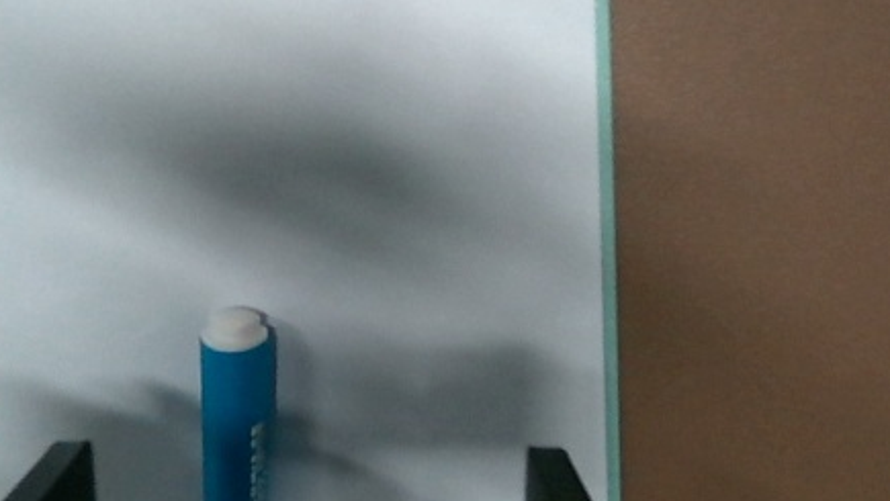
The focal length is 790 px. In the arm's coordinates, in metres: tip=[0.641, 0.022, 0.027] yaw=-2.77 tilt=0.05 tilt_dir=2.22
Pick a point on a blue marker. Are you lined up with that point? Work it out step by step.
Blue marker: pixel (238, 344)
Spot straight below the gripper: (321, 408)
Offset right in the image ≈ -0.018 m
Offset up in the image ≈ 0.021 m
Image right, in the arm's axes = (cos(yaw), sin(yaw)) = (cos(-2.77), sin(-2.77)) = (-0.932, -0.363)
Image up, in the arm's axes = (-sin(yaw), cos(yaw)) = (0.363, -0.932)
Move = offset right × image right + offset up × image up = -0.018 × (-0.932, -0.363) + 0.021 × (0.363, -0.932) = (0.024, -0.013) m
New position = tip + move = (0.641, 0.022) + (0.024, -0.013) = (0.665, 0.009) m
Distance to move = √(0.024² + (-0.013)²) = 0.027 m
Lined up (within 0.02 m)? 0.027 ≥ 0.02, so no
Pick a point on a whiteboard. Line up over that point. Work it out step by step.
Whiteboard: pixel (140, 11)
Spot straight below the gripper: (321, 408)
Offset right in the image ≈ -0.038 m
Offset up in the image ≈ 0.095 m
Image right, in the arm's axes = (cos(yaw), sin(yaw)) = (cos(-2.77), sin(-2.77)) = (-0.932, -0.363)
Image up, in the arm's axes = (-sin(yaw), cos(yaw)) = (0.363, -0.932)
Move = offset right × image right + offset up × image up = -0.038 × (-0.932, -0.363) + 0.095 × (0.363, -0.932) = (0.070, -0.075) m
New position = tip + move = (0.641, 0.022) + (0.070, -0.075) = (0.711, -0.053) m
Distance to move = √(0.070² + (-0.075)²) = 0.103 m
Lined up to begin with (within 0.02 m)? 0.103 ≥ 0.02, so no
